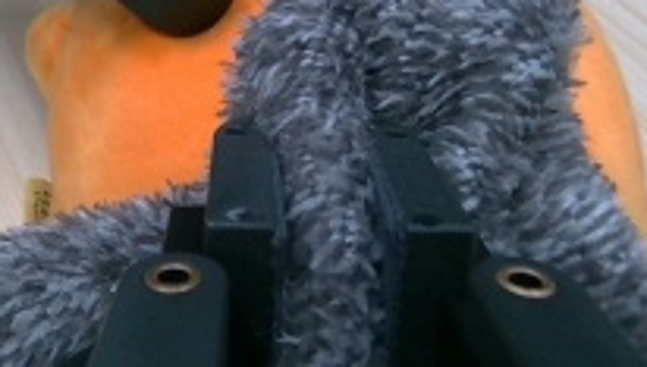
sensor-to-fuzzy grey cloth at x=425, y=58 distance (millimetres): 99
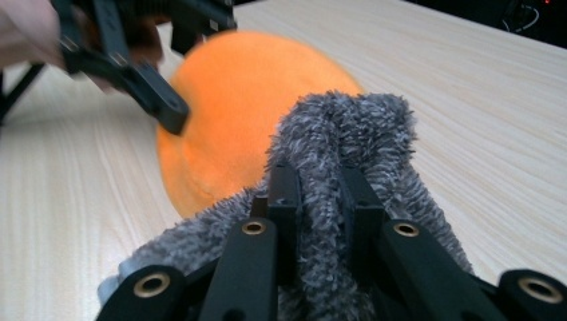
sensor-to-cloth at x=361, y=126 distance (millimetres): 102
